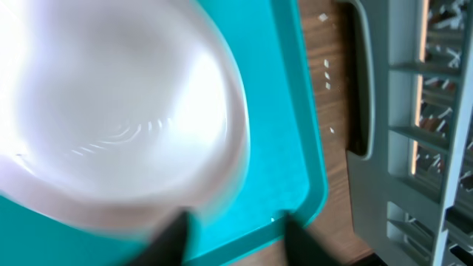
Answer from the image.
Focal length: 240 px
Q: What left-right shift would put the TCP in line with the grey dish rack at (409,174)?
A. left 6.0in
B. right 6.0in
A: B
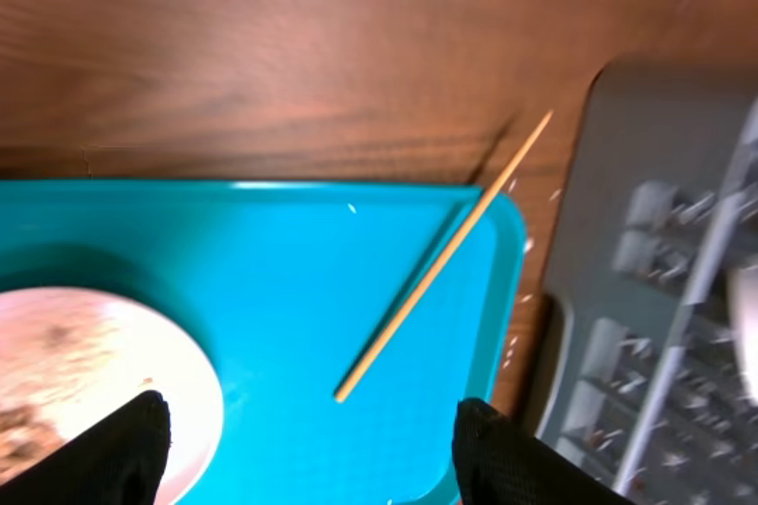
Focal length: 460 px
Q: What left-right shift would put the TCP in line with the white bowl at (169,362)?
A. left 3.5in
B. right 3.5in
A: A
